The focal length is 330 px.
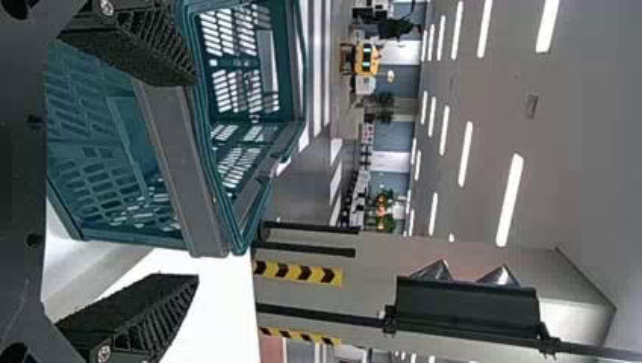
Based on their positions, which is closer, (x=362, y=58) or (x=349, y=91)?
(x=362, y=58)

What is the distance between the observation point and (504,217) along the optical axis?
411.8 cm

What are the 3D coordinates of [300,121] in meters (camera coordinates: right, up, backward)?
(-0.032, 0.090, -0.506)

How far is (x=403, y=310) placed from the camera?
1.760 meters

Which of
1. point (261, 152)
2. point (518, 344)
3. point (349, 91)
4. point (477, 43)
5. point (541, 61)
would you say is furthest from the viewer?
point (349, 91)

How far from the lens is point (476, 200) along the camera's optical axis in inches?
211.80

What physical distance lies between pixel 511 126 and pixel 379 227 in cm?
679.7

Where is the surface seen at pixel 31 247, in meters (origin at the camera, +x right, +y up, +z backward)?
(-0.111, -0.026, -0.124)

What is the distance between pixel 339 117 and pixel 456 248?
15.494ft

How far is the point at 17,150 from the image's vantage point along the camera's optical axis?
12.0 cm

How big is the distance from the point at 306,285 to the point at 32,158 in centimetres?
269.3

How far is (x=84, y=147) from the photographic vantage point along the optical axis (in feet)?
0.841

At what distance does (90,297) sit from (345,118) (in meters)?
7.007

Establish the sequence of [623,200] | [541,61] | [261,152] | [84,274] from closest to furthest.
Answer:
[84,274] → [261,152] → [623,200] → [541,61]

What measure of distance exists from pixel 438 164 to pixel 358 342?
674.1 cm

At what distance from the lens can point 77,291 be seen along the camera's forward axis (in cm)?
30.1

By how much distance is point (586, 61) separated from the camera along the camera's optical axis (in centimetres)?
274.2

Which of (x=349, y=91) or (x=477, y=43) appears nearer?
(x=477, y=43)

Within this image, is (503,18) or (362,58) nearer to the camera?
(503,18)

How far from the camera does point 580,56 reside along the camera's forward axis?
2.825 m

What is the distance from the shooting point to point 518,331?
5.453ft

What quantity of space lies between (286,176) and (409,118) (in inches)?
355.29

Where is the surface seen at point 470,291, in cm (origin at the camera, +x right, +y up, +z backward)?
(78.5, -58.8, -172.1)
